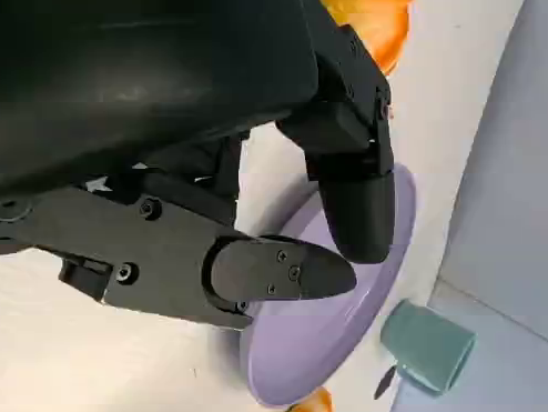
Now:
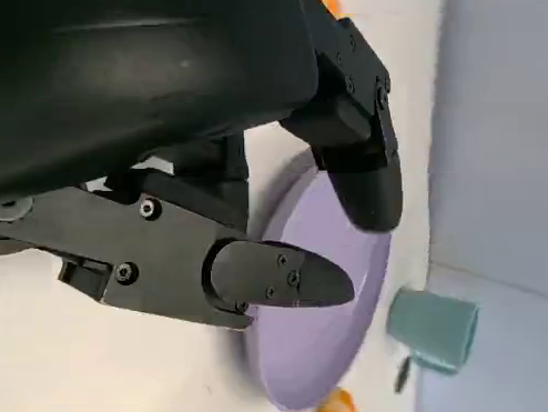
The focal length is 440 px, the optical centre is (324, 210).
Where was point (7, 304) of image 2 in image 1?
[17, 267]
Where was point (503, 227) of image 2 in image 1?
[519, 262]
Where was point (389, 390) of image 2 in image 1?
[369, 394]
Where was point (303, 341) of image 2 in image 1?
[297, 339]
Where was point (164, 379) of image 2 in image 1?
[155, 357]
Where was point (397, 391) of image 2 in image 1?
[376, 397]
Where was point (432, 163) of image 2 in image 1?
[462, 183]
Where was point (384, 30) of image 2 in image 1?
[446, 43]
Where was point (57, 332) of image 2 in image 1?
[60, 300]
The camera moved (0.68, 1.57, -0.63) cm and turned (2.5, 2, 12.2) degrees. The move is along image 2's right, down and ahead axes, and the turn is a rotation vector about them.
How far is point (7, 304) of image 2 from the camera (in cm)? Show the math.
Match in image 1: (17, 267)
Lens distortion: too large to triangulate
Depth by eye: about 15.1 cm
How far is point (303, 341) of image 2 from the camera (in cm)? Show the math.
Match in image 1: (297, 339)
Lens distortion: small
With the camera's turn undone = (297, 339) rotated by (-2.5, -2, -12.2) degrees = (312, 365)
Shift in y = 365 - 341 = 24 px
Pixels from centre = 365 - 210 = 155 px
Depth = (focal length * move down - pixels from centre * move ahead) / shift = (440 * 1.57 - 155 * (-0.63)) / 24 = (690.8 - (-97.65)) / 24 = 788.45 / 24 = 32.9 cm
